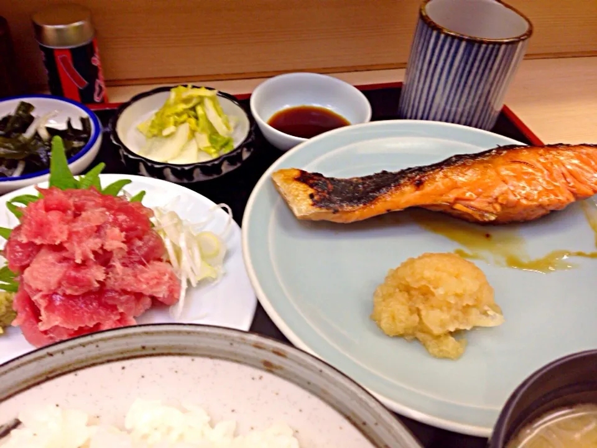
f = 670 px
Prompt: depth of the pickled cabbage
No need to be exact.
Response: 19 inches

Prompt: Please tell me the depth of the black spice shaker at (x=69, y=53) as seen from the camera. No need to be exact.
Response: 18 inches

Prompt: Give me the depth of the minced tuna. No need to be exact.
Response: 14 inches

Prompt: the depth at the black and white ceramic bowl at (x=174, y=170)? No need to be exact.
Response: 17 inches

